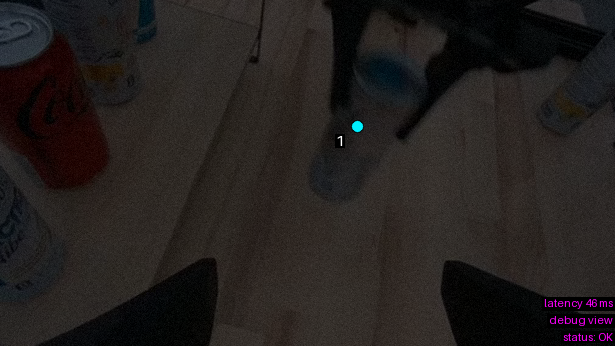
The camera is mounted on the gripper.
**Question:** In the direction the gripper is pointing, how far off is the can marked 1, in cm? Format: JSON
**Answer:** {"result_cm": 17.8}

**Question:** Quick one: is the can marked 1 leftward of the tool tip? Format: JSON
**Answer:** {"result": false}

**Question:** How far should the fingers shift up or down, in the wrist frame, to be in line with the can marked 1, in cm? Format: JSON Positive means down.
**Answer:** {"down_cm": -1.9}

